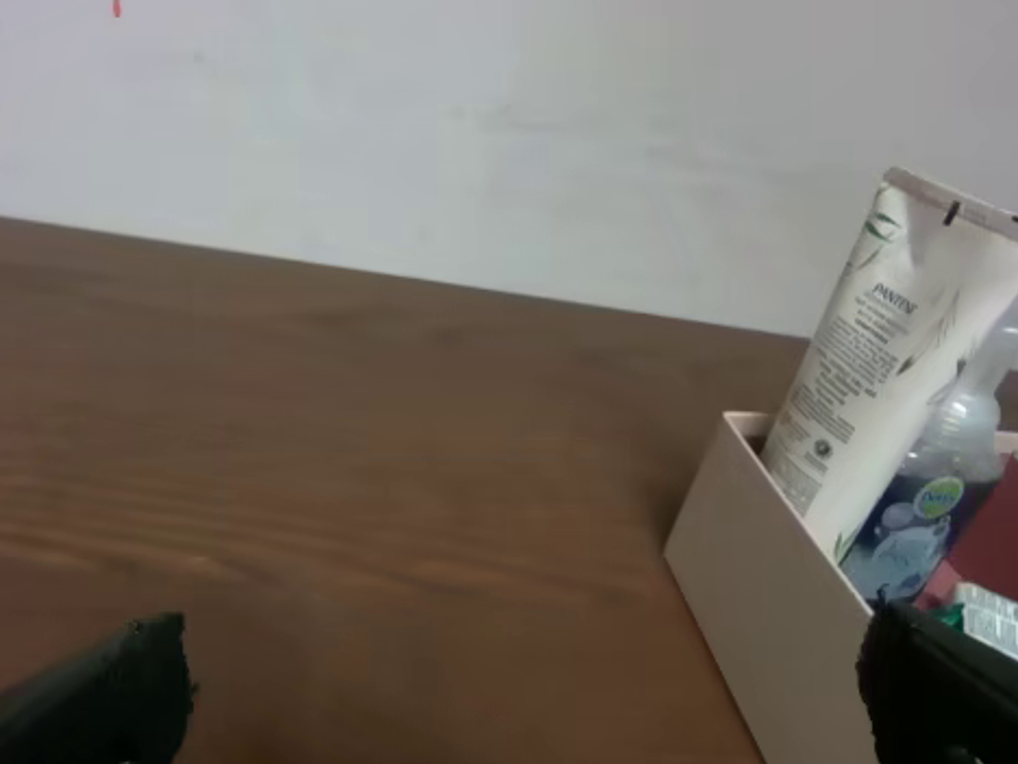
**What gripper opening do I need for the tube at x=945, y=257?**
Probably around 5.2 cm.

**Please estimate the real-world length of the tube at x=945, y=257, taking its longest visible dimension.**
12.7 cm or so.

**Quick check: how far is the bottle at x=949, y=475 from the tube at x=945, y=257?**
Close to 11.5 cm.

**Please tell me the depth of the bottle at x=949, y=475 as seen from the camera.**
Depth: 31.2 cm.

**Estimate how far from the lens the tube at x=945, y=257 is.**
I'd estimate 24.5 cm.

